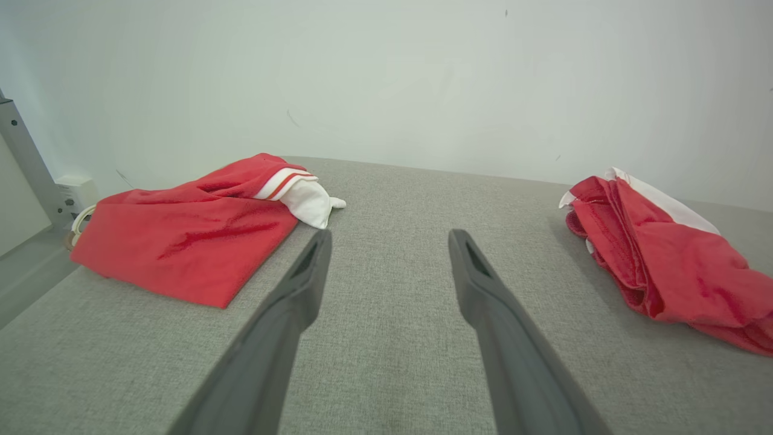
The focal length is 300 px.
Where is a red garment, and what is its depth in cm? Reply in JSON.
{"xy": [181, 240], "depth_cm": 21.6}
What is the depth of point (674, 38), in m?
0.487
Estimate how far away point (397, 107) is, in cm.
57.8
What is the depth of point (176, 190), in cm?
24.0
